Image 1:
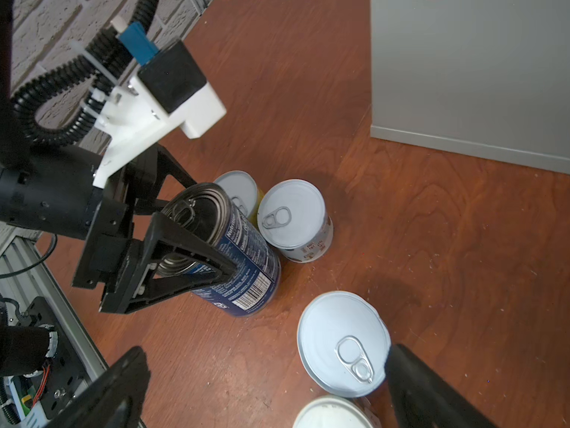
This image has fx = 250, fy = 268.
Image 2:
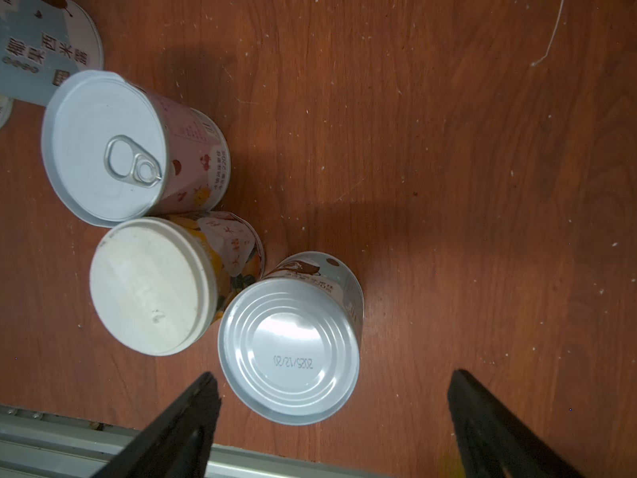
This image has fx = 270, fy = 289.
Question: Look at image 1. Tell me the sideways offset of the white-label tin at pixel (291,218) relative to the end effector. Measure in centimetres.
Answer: right by 3

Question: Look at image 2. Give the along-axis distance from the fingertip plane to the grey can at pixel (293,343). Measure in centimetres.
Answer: 4

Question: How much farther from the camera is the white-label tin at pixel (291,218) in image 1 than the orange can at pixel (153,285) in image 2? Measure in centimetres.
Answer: 14

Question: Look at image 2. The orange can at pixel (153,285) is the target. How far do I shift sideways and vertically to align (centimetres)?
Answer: left by 8 / up by 1

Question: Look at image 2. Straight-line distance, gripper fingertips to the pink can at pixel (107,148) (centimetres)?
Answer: 15

